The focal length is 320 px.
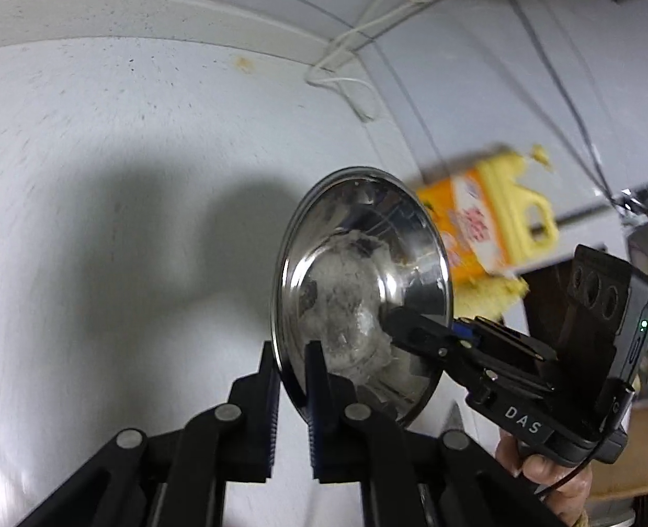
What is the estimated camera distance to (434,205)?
40.2 cm

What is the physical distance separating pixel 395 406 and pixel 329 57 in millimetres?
458

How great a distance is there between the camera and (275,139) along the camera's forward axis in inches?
11.79

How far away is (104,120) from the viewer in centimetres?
16.4

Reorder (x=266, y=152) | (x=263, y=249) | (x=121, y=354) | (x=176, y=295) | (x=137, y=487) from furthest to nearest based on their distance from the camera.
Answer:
(x=266, y=152)
(x=263, y=249)
(x=176, y=295)
(x=121, y=354)
(x=137, y=487)

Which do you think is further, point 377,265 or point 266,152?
point 266,152

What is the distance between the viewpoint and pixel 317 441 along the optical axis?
0.235 ft

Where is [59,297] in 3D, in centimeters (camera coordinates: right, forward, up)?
(-13.6, 12.4, -1.8)

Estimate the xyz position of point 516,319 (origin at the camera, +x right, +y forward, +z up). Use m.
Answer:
(0.298, 0.424, -0.084)

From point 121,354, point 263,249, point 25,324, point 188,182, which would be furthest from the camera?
point 263,249

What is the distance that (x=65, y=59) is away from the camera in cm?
14.0

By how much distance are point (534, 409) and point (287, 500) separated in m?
0.182

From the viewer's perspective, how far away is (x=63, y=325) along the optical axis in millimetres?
122

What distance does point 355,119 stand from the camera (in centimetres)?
46.9

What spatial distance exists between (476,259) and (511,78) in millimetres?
268

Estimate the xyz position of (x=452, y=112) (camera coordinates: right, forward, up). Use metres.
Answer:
(0.194, 0.413, 0.222)

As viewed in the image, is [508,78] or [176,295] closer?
[176,295]

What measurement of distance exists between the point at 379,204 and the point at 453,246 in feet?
0.898

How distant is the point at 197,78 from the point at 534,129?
427mm

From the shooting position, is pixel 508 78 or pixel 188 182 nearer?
pixel 188 182

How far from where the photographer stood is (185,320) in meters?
0.180

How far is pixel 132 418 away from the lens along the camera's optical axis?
0.446 ft

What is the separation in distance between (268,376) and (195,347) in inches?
4.18
